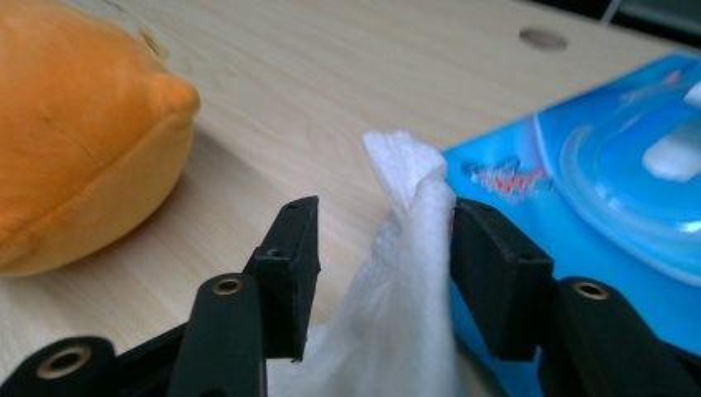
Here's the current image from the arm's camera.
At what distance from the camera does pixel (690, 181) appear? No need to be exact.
Pixel (690, 181) sits about 14 cm away.
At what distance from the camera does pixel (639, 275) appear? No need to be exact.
Pixel (639, 275) sits about 12 cm away.
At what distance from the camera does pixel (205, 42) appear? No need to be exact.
Pixel (205, 42) sits about 33 cm away.
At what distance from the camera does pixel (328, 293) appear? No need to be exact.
Pixel (328, 293) sits about 17 cm away.
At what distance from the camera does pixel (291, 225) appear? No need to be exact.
Pixel (291, 225) sits about 8 cm away.
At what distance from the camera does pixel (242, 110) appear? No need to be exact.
Pixel (242, 110) sits about 27 cm away.
